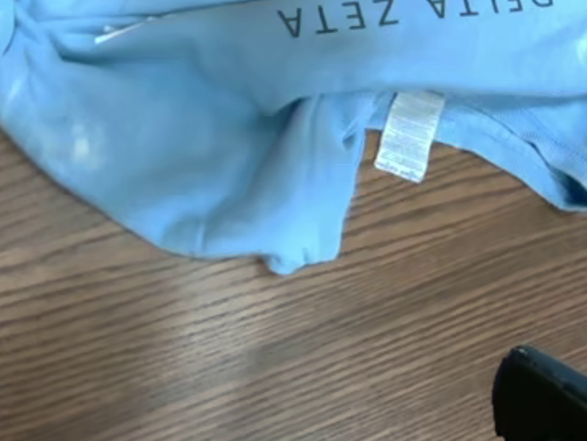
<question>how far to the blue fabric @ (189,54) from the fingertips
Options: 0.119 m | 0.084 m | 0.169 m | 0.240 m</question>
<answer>0.169 m</answer>
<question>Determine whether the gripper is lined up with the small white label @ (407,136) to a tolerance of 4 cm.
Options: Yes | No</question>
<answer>No</answer>
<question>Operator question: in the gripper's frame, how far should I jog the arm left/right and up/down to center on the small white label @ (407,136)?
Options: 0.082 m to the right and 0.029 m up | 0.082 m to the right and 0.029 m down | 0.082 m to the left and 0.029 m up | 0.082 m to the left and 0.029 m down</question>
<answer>0.082 m to the right and 0.029 m down</answer>
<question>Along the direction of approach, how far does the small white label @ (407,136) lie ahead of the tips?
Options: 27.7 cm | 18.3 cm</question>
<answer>18.3 cm</answer>
